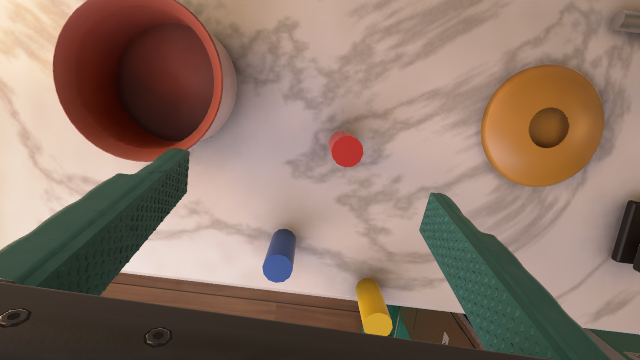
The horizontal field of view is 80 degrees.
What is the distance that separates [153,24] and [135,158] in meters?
0.12

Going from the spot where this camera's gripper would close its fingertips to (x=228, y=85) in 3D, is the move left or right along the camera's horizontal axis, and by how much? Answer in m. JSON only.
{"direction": "left", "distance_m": 0.067}

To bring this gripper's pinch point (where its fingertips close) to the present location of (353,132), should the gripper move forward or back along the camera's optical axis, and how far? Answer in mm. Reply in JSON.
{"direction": "forward", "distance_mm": 141}

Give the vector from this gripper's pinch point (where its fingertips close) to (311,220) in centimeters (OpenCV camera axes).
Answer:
(-0.2, 3.2, 15.6)

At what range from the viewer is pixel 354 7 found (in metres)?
0.33

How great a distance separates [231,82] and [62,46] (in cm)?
11.6

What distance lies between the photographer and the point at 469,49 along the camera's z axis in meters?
0.34

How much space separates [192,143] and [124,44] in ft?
0.41

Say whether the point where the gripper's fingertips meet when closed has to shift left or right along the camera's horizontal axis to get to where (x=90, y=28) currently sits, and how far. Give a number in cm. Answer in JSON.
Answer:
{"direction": "left", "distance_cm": 15.5}

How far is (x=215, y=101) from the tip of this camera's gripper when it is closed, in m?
0.11

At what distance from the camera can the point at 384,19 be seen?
33.1cm

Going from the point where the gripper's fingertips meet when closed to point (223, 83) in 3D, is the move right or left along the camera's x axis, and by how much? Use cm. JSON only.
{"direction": "left", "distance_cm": 6.6}

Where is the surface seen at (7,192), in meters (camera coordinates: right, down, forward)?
(-0.288, 0.012, 0.355)

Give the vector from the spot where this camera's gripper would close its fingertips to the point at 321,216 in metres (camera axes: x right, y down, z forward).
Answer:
(0.007, 0.028, 0.155)

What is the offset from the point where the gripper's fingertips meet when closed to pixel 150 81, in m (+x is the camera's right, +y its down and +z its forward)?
(-0.141, -0.092, 0.126)

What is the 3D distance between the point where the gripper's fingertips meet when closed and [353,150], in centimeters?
8.9

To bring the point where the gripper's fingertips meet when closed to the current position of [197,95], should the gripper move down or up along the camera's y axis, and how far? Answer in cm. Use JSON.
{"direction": "up", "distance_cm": 8.1}

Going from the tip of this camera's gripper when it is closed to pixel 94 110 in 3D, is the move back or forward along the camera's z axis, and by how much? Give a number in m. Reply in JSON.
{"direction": "forward", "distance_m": 0.082}

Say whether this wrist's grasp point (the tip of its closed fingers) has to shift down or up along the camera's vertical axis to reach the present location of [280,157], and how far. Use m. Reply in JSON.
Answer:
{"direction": "up", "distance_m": 0.027}

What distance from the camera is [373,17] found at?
331 mm
